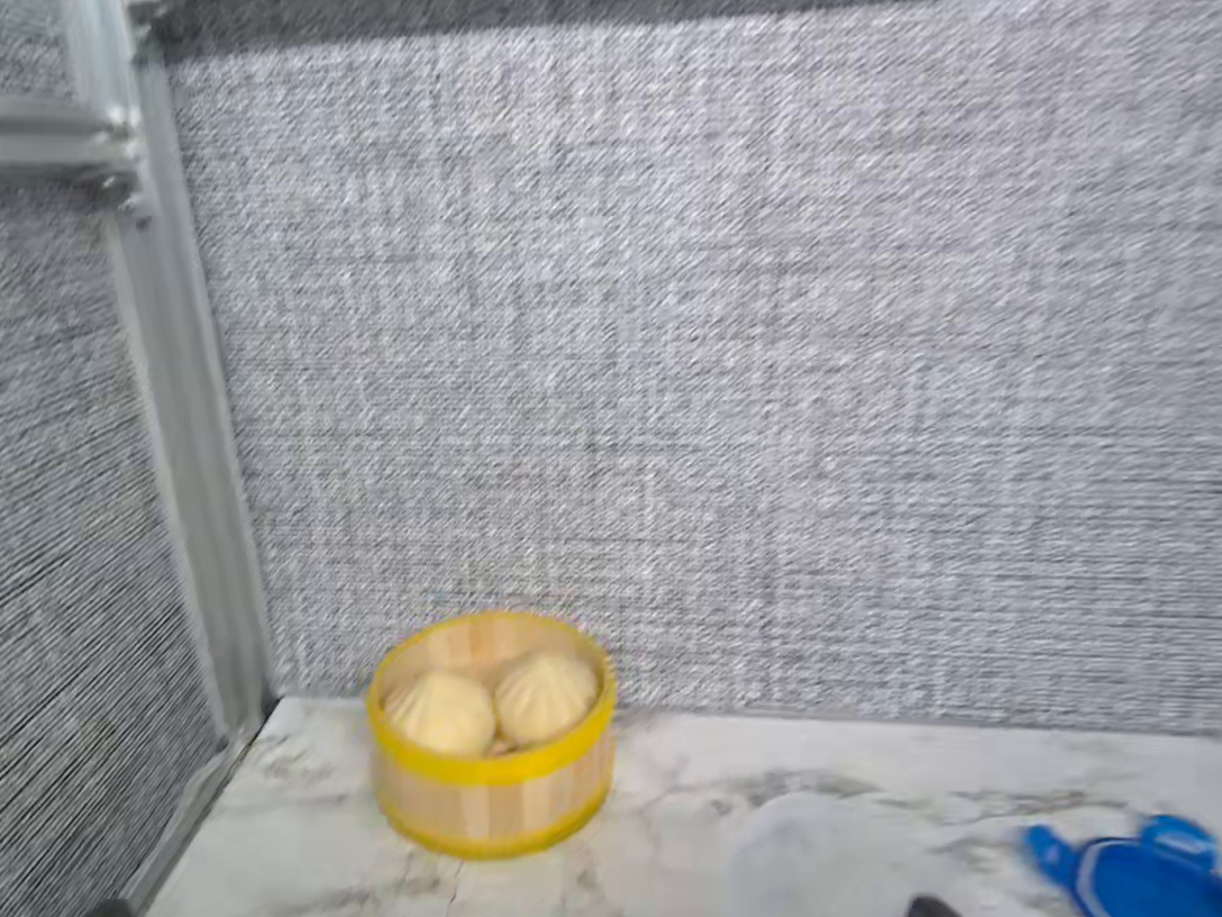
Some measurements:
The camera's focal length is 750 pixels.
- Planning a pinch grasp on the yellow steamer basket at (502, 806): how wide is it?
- 14.0cm
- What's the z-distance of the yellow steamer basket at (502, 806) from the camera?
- 41.7cm
